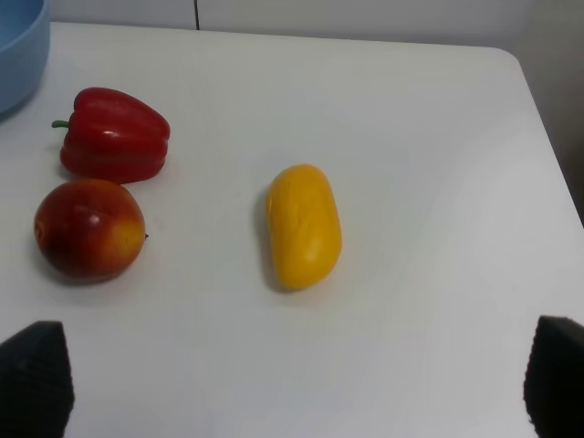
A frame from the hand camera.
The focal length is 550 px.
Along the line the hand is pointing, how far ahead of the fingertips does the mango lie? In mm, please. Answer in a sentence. Depth-wise, along the approach, the mango lies in front of the fingers by 297 millimetres.
